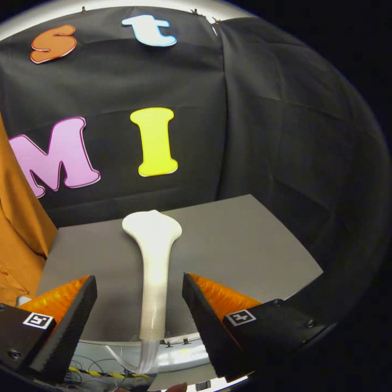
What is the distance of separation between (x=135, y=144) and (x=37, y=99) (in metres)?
0.47

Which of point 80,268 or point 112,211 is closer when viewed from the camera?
point 80,268

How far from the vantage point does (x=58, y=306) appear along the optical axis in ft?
0.21

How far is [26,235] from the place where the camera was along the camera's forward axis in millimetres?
213

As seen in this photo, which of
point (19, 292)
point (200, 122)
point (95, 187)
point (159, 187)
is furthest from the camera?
point (159, 187)

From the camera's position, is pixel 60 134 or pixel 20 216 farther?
pixel 60 134

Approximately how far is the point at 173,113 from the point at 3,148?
63.6cm

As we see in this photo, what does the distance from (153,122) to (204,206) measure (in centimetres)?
44.7

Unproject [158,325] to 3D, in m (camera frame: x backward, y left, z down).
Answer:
(-0.178, 0.033, 0.201)

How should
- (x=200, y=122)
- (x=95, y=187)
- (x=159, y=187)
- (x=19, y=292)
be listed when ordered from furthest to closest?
(x=159, y=187)
(x=200, y=122)
(x=95, y=187)
(x=19, y=292)

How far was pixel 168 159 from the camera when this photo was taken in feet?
2.53

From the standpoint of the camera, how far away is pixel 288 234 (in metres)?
0.38

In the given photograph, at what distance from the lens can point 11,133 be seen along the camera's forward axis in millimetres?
361

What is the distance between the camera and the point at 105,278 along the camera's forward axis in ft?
0.85

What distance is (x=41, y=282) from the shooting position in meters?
0.21

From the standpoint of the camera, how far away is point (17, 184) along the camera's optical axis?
18.9 centimetres

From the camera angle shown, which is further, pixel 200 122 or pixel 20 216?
pixel 200 122

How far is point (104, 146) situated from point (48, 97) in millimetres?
335

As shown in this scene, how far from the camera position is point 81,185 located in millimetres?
639

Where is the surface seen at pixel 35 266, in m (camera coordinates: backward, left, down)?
(-0.226, 0.315, 0.172)

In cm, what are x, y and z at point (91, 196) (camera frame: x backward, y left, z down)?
(-68.7, 45.6, 0.1)

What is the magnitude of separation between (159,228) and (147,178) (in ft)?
1.60

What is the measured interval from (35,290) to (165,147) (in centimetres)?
76.6
